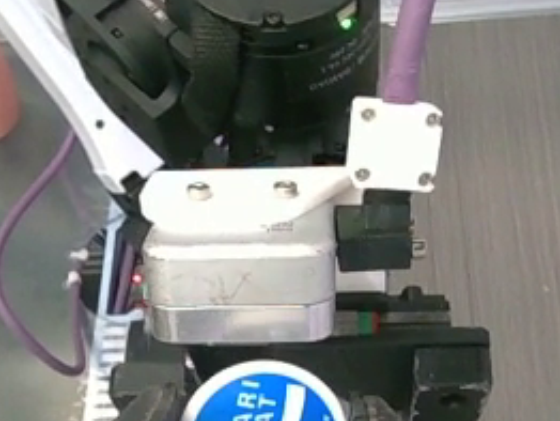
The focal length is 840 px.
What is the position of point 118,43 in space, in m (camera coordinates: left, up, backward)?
(0.059, 0.060, -0.313)

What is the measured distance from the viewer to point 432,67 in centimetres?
74.4

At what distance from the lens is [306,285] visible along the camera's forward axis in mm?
178

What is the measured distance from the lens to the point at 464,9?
0.78m

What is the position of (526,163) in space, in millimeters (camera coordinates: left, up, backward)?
(-198, 37, -678)

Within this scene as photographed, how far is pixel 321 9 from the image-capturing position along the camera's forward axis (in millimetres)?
229

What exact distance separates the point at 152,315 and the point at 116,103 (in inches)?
6.49

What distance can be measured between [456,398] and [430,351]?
0.02 m

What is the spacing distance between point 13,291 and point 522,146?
1.412 feet

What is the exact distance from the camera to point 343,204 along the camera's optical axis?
0.636ft

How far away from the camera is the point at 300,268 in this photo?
0.580 ft

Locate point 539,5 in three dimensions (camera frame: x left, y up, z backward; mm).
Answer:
(-231, 181, -765)

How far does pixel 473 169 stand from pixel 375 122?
1.702 ft

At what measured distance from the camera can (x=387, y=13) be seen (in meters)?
0.79

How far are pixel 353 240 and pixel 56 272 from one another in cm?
54.0

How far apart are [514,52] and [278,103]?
536mm

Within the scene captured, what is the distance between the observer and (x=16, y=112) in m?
0.76

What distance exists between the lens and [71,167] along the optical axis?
73.9 centimetres
